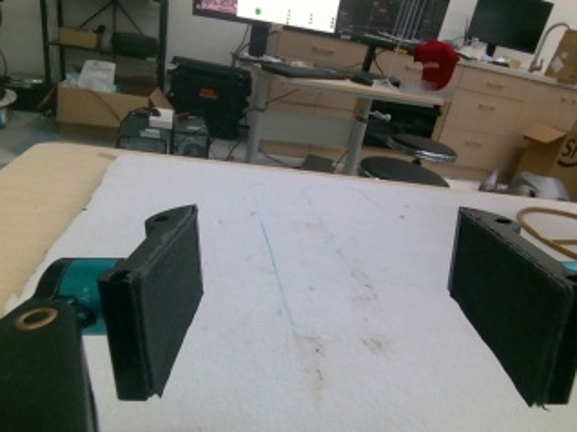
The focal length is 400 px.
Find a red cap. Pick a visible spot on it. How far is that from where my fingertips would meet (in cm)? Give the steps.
Where the fingertips would meet: at (322, 240), depth ≈ 11.4 cm
Red cap: at (436, 60), depth ≈ 166.6 cm
Forward = object depth - fingertip depth = 166.6 - 11.4 = 155.2 cm
Right of the fingertips ≈ 61.7 cm
Down from the fingertips ≈ -65.9 cm
Straight-line distance = √(forward² + right² + down²) = √(155.2² + 61.7² + (-65.9)²) = 179.5 cm
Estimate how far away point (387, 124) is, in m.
2.88
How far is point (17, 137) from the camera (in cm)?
217.2
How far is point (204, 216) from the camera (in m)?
0.32
